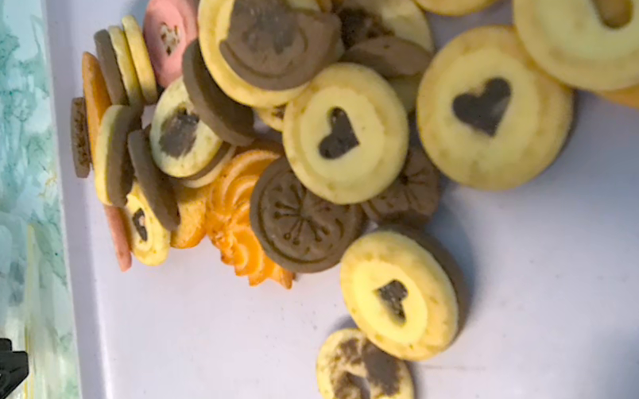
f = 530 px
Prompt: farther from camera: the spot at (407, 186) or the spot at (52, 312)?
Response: spot at (52, 312)

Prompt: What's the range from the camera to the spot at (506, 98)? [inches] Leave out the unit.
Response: 4.3

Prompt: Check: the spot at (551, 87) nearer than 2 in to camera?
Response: Nope

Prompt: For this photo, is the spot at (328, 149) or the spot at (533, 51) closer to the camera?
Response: spot at (533, 51)

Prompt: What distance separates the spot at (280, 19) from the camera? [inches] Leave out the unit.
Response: 4.4

